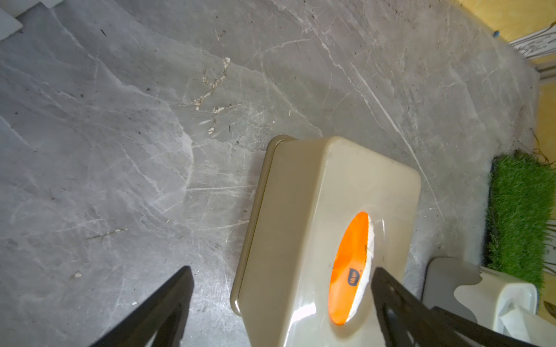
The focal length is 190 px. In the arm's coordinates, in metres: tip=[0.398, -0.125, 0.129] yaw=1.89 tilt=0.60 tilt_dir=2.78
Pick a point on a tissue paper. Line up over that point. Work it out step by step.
Tissue paper: pixel (369, 245)
Going straight down, the gripper lands at: (234, 217)
Error right in the image ≈ 0.108 m
Error up in the image ≈ -0.018 m
Image right, in the arm's axes = (cos(yaw), sin(yaw)) = (cos(1.89), sin(1.89)) = (-0.314, 0.949)
Image up, in the arm's axes = (-sin(yaw), cos(yaw)) = (-0.949, -0.314)
Move = error right * image right + error up * image up = 0.108 * (-0.314, 0.949) + (-0.018) * (-0.949, -0.314) = (-0.017, 0.108) m
New position = tip + move = (0.398, -0.125) + (-0.017, 0.108) = (0.381, -0.017) m
Length of the move = sqrt((-0.017)^2 + 0.108^2) = 0.109 m
Lined up before the move (within 0.02 m)? 0.109 >= 0.02, so no
